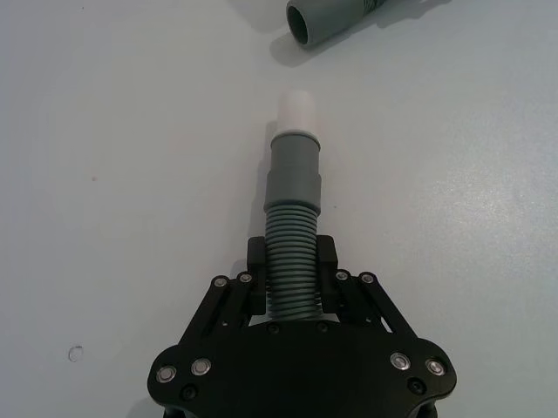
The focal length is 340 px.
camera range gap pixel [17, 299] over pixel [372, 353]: 3.4 centimetres
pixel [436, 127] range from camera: 18.0 centimetres
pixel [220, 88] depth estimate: 18.3 centimetres
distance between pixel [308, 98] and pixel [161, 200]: 8.5 centimetres
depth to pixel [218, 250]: 14.2 centimetres
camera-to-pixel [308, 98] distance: 16.9 centimetres
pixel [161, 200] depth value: 15.0 centimetres
